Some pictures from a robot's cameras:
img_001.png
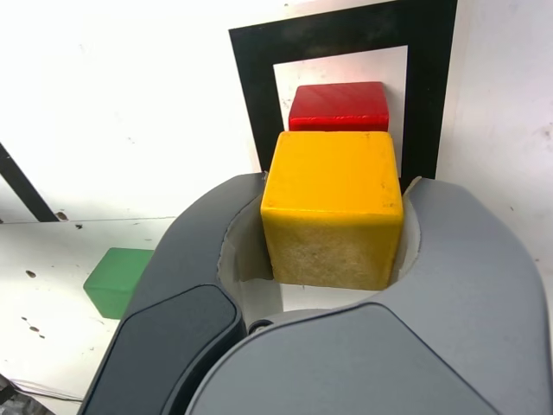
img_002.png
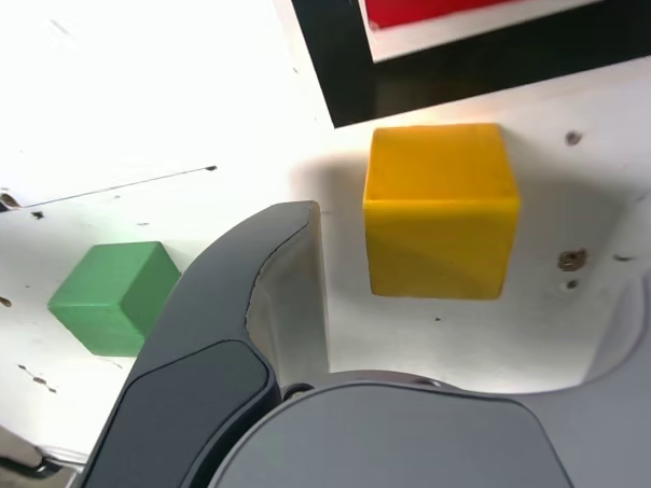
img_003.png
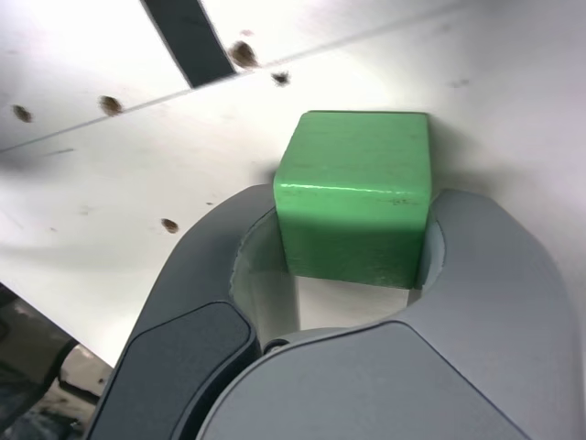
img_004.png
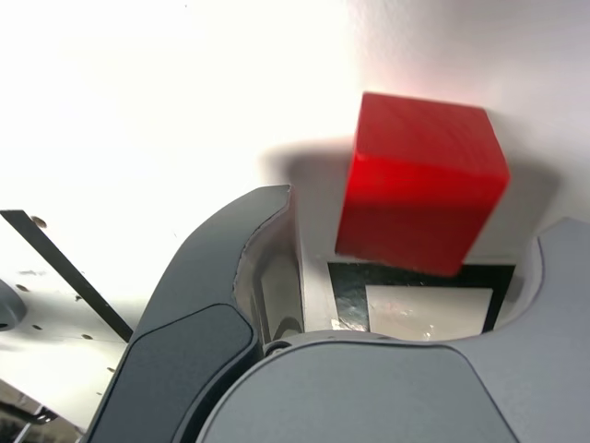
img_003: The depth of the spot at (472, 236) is 3.2 inches.
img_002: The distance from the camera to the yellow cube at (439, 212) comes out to 4.3 inches.
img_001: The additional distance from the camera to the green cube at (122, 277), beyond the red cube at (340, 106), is 4.0 inches.
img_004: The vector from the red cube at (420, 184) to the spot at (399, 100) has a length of 1.4 inches.
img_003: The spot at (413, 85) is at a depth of 4.3 inches.
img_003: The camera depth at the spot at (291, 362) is 2.3 inches.
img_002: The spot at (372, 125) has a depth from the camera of 5.6 inches.
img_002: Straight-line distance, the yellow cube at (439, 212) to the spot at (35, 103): 6.1 inches.
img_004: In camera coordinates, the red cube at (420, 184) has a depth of 3.8 inches.
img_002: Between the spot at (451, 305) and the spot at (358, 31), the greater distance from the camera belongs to the spot at (451, 305).
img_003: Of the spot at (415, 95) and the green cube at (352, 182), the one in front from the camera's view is the green cube at (352, 182).
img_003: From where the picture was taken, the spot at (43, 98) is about 6.0 inches away.
